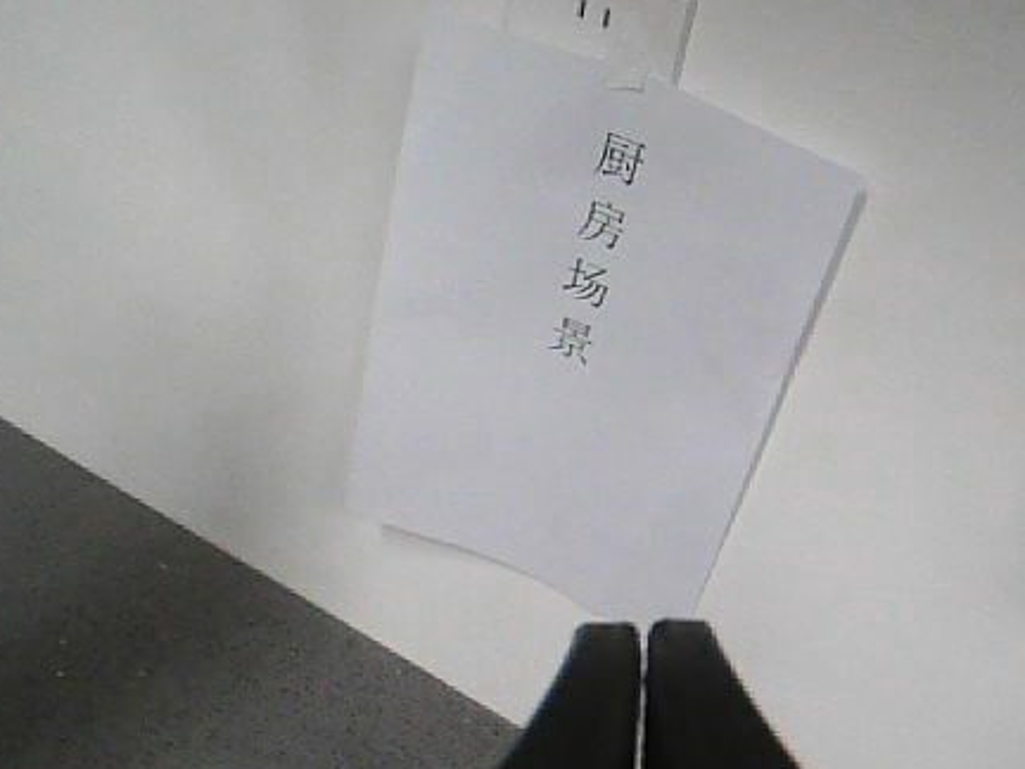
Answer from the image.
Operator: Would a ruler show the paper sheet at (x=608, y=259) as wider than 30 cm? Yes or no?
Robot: no
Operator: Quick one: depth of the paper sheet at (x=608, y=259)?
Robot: 571 mm
